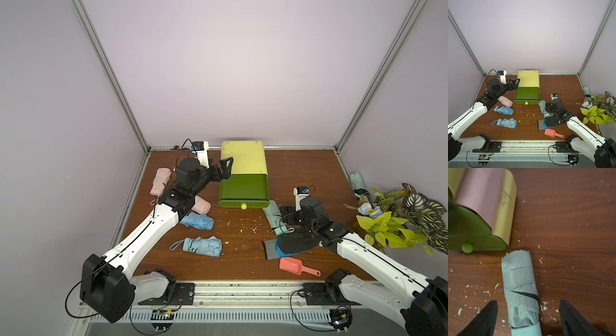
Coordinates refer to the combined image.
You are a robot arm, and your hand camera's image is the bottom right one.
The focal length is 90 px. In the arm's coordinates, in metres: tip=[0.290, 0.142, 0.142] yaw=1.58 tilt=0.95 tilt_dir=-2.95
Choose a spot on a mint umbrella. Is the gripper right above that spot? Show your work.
Mint umbrella: at (519, 288)
Where the gripper would land: (535, 304)
Error right in the image ≈ -0.027 m
Error up in the image ≈ 0.024 m
Image right, in the arm's axes = (cos(yaw), sin(yaw)) = (cos(1.58), sin(1.58)) = (-0.009, 1.000)
Image up, in the arm's axes = (-sin(yaw), cos(yaw)) = (-1.000, -0.009)
Move = error right · image right + error up · image up = -0.027 · (-0.009, 1.000) + 0.024 · (-1.000, -0.009) = (-0.024, -0.027) m
Goal = tip + move = (0.290, 0.142) + (-0.024, -0.027) = (0.266, 0.115) m
Distance to move = √((-0.024)² + (-0.027)²) = 0.036 m
Lined up (within 0.02 m)? 0.036 ≥ 0.02, so no
